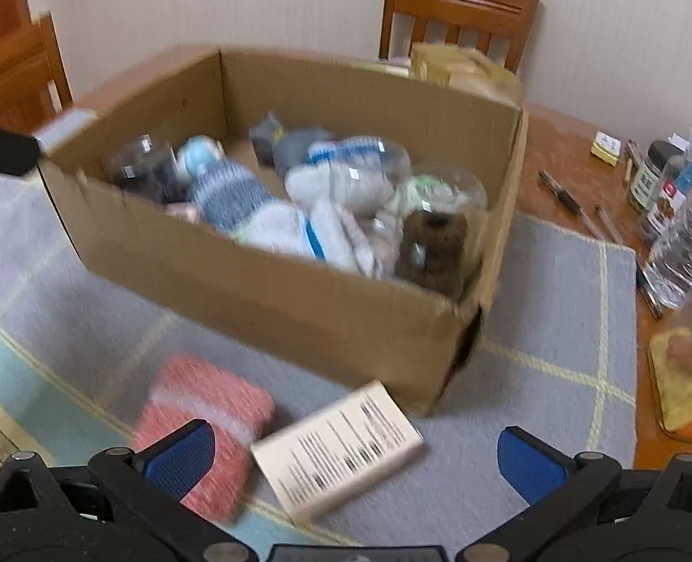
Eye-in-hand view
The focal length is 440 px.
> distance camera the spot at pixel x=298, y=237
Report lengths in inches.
approx. 9.3 in
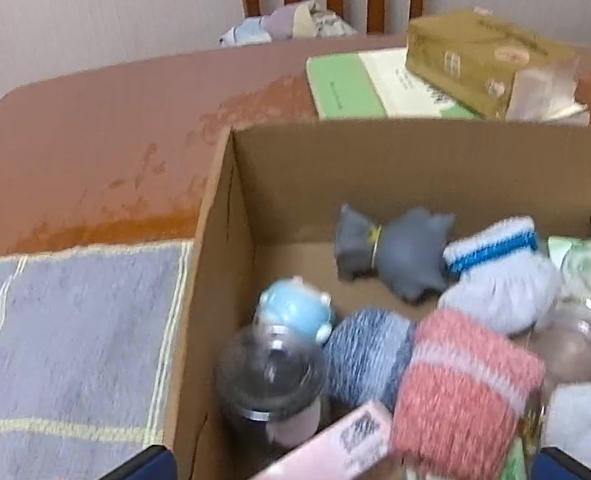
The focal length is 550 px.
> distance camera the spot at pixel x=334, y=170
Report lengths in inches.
approx. 13.4 in
